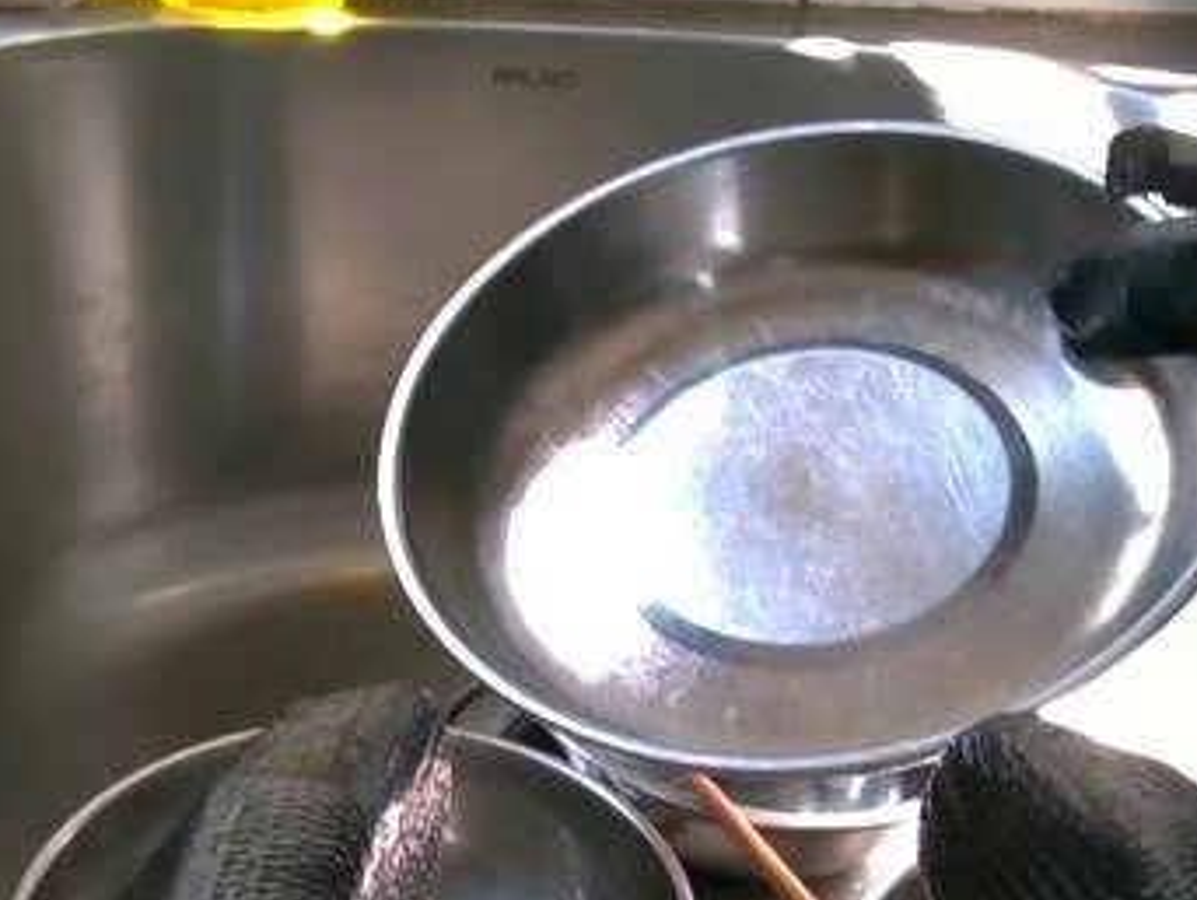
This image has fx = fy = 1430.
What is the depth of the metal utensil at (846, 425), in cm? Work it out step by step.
Real size ~ 15.8 cm
Edge pixels: (493, 684), (1129, 220)
Size in the image = sqrt((1129 - 493)**2 + (684 - 220)**2) = 787 px
Depth = focal length * real size / size in the image = 1430 * 15.8 / 787 = 28.7 cm
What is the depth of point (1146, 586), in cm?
26.9
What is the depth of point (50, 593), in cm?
45.1
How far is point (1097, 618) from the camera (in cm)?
27.1
